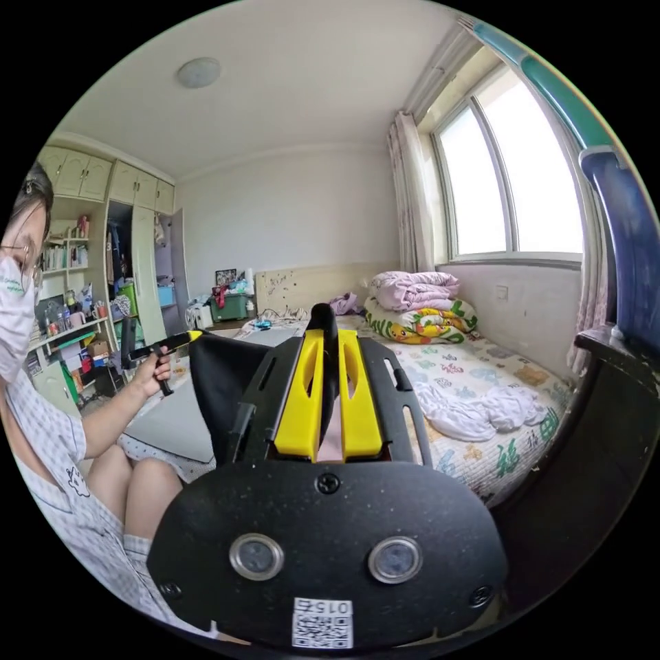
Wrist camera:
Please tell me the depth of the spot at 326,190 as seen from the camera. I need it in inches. Roughly 91.6 in.
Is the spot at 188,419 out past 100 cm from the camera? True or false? False.
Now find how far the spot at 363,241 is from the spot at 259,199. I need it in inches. Roughly 65.8 in.
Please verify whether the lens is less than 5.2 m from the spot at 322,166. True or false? True.
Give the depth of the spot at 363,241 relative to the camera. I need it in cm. Roughly 256.0 cm.
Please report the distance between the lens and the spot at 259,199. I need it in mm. Roughly 2341 mm.
